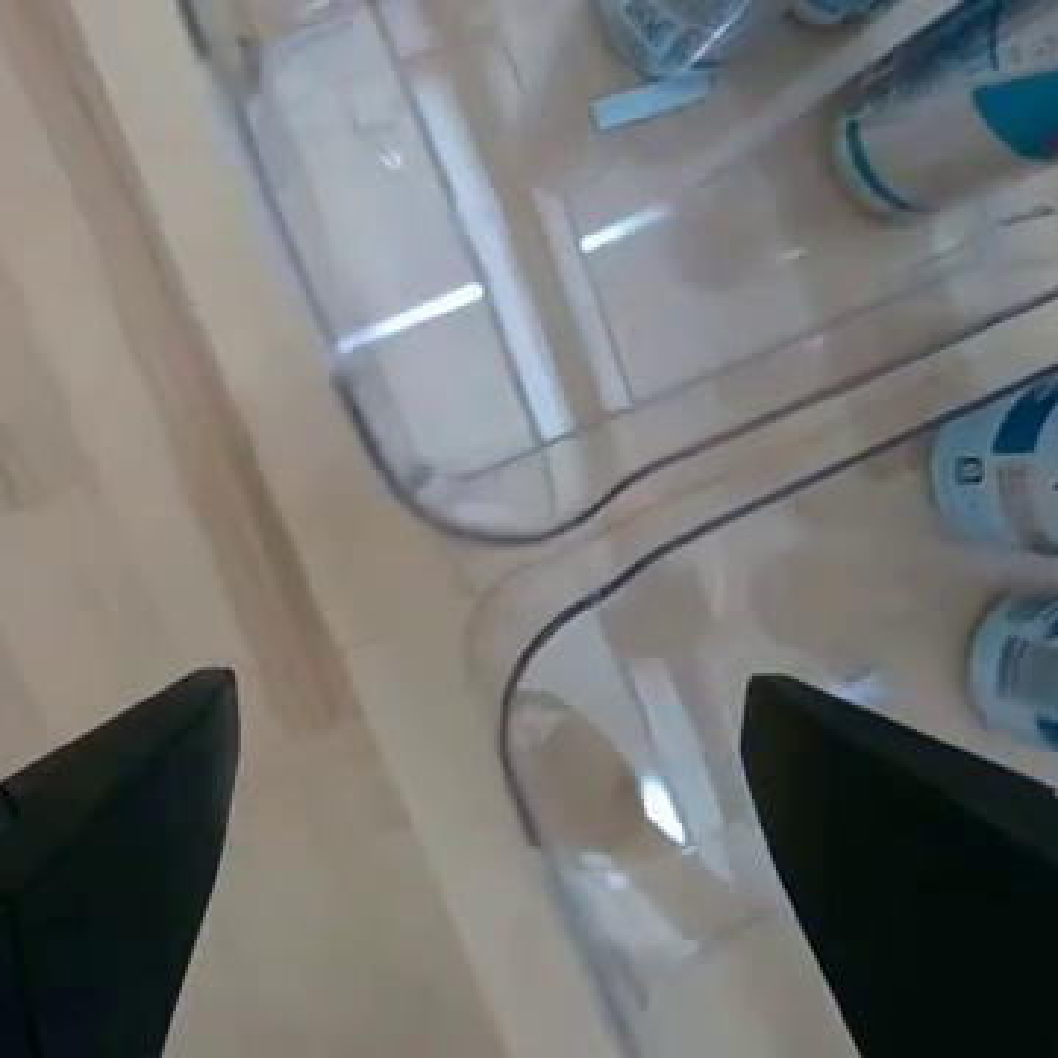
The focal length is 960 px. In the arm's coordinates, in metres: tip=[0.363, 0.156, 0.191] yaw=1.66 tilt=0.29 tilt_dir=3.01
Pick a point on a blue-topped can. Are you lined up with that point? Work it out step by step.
Blue-topped can: at (1035, 77)
Going straight down, the gripper lands at: (401, 542)
Gap right in the picture ≈ 0.148 m
Gap up in the picture ≈ 0.117 m
Picture right, in the arm's axes = (cos(yaw), sin(yaw)) = (cos(1.66), sin(1.66)) = (-0.089, 0.996)
Picture up, in the arm's axes = (-sin(yaw), cos(yaw)) = (-0.996, -0.089)
Move = gap right × picture right + gap up × picture up = 0.148 × (-0.089, 0.996) + 0.117 × (-0.996, -0.089) = (-0.130, 0.137) m
New position = tip + move = (0.363, 0.156) + (-0.130, 0.137) = (0.233, 0.293) m
Length of the move = √((-0.130)² + 0.137²) = 0.189 m
Lined up (within 0.02 m)? 0.189 ≥ 0.02, so no
